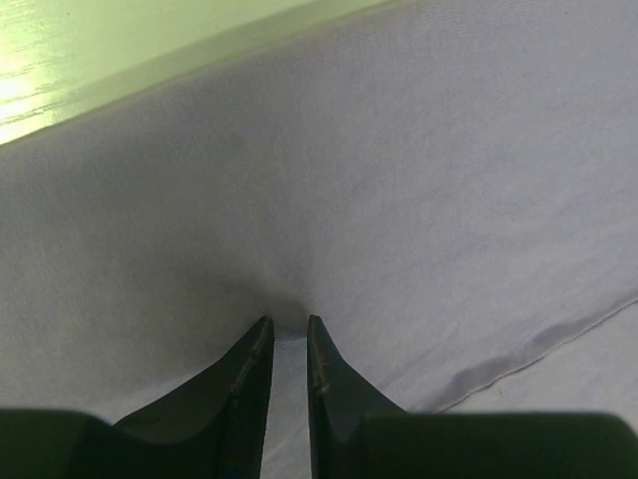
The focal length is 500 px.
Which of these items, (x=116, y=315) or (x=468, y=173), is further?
(x=468, y=173)

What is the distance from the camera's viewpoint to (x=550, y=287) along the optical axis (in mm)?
187

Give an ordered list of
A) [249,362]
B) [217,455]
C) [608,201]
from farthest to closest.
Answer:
1. [608,201]
2. [249,362]
3. [217,455]

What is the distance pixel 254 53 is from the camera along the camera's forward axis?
0.121 meters

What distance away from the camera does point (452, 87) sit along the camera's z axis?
0.143 metres

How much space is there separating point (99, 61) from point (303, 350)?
9.9 centimetres

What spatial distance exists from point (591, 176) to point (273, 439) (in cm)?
14.3

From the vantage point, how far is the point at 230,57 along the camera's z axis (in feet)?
0.392

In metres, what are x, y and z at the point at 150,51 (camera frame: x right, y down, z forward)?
(-0.038, -0.043, 0.113)

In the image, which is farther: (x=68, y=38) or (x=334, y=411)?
(x=68, y=38)

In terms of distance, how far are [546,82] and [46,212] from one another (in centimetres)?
14.5

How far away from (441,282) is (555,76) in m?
0.072

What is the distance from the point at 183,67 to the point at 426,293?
4.03 inches

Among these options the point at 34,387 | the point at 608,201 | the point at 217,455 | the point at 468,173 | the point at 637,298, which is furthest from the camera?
the point at 637,298

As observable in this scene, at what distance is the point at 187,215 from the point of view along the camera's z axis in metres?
0.129

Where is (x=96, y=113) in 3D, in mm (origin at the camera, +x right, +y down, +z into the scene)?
(-51, -29, 113)

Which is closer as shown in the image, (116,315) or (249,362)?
(249,362)

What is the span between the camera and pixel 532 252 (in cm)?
17.7

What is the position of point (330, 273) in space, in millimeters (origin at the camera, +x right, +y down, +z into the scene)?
(3, 10, 150)

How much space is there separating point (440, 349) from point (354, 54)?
0.106 meters

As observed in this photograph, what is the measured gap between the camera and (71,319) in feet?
0.417

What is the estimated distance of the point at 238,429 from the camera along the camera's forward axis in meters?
0.078

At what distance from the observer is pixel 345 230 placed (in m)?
0.147
